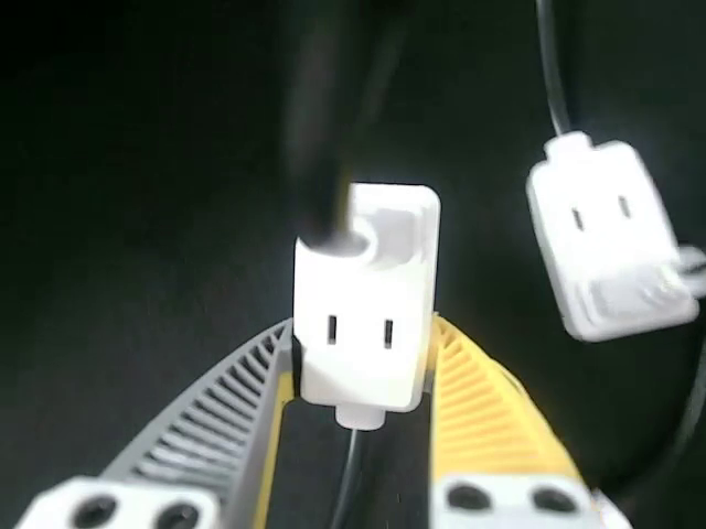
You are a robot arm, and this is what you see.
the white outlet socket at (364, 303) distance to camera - 0.112 meters.
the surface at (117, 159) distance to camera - 0.193 meters.
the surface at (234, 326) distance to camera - 0.172 meters.
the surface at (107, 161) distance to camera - 0.194 meters.
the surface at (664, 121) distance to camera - 0.144 meters.
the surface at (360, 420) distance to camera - 0.120 meters.
